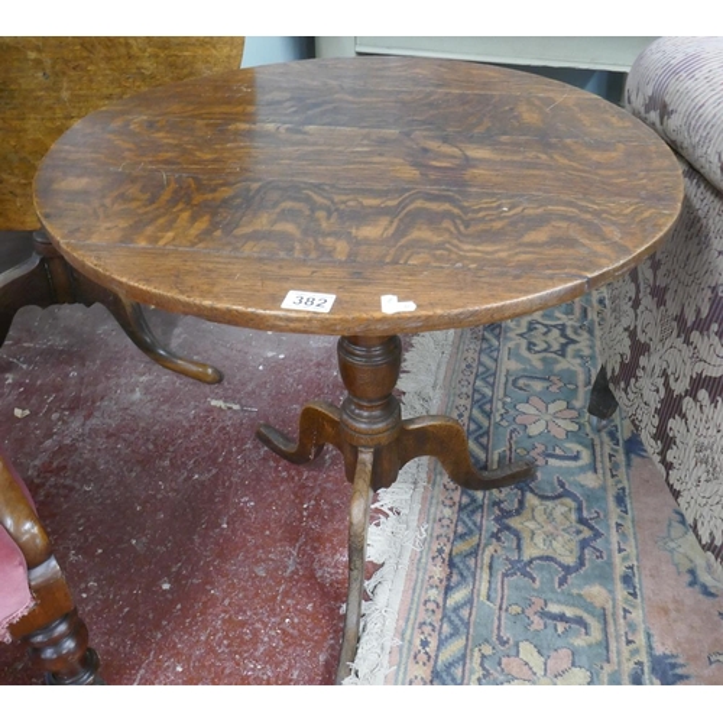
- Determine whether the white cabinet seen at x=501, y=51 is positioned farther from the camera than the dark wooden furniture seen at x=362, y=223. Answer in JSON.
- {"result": true}
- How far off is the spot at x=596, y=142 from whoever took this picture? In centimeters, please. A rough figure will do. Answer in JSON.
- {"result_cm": 128}
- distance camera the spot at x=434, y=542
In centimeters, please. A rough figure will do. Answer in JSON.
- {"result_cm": 146}
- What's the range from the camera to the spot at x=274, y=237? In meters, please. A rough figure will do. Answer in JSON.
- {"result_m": 1.12}
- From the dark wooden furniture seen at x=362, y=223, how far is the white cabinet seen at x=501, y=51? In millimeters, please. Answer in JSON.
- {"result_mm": 1117}
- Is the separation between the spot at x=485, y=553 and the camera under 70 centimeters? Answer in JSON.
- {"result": false}
